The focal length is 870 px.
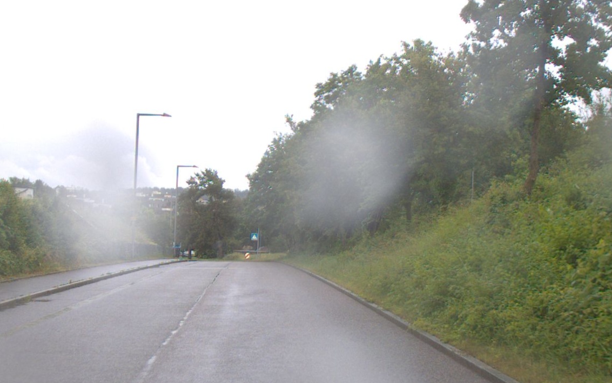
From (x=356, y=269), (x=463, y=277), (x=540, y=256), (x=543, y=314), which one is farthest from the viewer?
(x=356, y=269)

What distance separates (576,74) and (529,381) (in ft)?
46.2

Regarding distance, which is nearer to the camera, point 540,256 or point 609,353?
point 609,353

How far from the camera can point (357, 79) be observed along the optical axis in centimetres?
6402

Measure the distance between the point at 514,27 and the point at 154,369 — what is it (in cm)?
1491

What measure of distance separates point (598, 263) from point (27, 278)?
18.3 meters

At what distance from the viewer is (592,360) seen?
8425 mm

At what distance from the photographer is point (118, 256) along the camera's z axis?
46387mm

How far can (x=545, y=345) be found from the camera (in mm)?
9570

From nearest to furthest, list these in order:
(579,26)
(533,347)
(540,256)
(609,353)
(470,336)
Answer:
(609,353) → (533,347) → (470,336) → (540,256) → (579,26)

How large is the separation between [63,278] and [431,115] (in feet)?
45.4

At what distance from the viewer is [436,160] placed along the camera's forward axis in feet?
108

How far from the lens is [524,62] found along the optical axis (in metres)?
22.2

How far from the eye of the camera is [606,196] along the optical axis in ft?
46.4

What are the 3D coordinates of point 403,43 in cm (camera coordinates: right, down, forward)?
(411, -593, 3732)

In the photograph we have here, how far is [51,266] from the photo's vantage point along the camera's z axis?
29.2 metres

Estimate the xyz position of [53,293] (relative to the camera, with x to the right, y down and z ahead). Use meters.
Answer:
(-6.34, 2.43, 21.54)

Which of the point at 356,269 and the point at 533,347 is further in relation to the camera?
the point at 356,269

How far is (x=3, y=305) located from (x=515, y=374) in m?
11.6

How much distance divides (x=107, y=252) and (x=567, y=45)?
25744 mm

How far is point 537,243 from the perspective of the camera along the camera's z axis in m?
13.7

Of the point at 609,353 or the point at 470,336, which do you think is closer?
the point at 609,353

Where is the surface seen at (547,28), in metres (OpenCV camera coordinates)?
(5.59, -3.59, 20.66)
